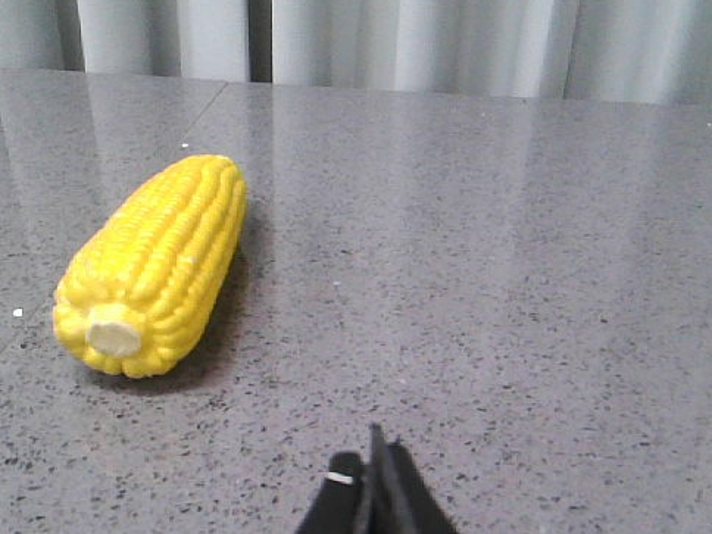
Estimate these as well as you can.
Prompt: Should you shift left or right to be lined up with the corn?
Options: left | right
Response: left

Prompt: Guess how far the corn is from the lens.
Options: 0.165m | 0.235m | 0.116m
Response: 0.235m

